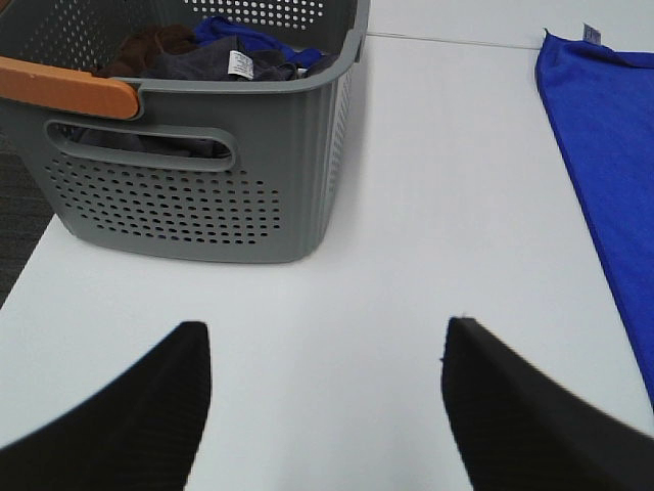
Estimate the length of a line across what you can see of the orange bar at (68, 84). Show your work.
True span ≈ 2.5 cm
Edge pixels: (64, 110), (71, 70)
Span in the image = √((71 − 64)² + (110 − 70)²) = 41 px
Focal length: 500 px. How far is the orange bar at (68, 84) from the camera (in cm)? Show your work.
Distance = focal length × true span ÷ span in the image = 500 × 2.5 ÷ 41 = 30.5 cm
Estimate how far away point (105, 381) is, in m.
0.366
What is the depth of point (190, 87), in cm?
27.9
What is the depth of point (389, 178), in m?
0.509
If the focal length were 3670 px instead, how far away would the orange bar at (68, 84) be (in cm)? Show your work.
Distance = focal length × true span ÷ span in the image = 3670 × 2.5 ÷ 41 = 223.8 cm
